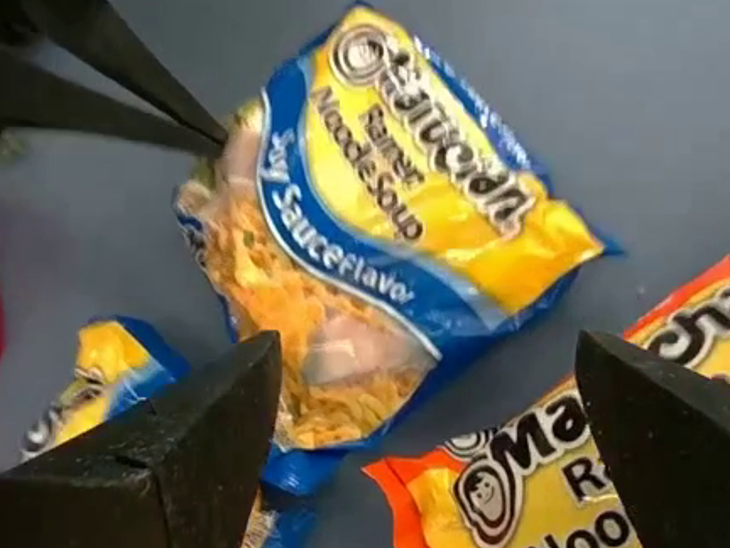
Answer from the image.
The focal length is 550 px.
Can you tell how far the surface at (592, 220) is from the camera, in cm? ~16.6 cm.
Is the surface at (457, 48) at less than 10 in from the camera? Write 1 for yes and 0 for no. 1
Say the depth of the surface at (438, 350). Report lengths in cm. ~14.6 cm.
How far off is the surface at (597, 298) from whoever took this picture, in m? ~0.158 m.
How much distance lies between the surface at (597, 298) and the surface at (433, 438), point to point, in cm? ~6.4 cm.
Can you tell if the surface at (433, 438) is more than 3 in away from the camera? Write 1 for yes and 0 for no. 1
